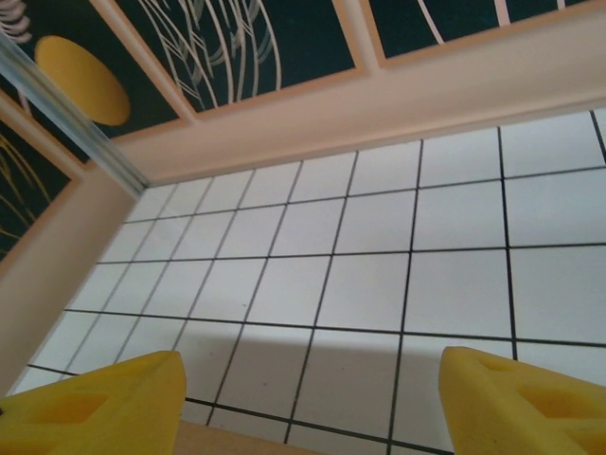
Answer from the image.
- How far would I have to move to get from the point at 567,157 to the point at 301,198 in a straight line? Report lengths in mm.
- 342 mm
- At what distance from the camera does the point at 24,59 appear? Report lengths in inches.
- 26.3 in
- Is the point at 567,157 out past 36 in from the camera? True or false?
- false
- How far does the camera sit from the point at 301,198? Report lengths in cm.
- 57.6 cm
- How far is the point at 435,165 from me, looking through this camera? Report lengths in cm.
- 50.0 cm
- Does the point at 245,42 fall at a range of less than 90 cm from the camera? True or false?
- true
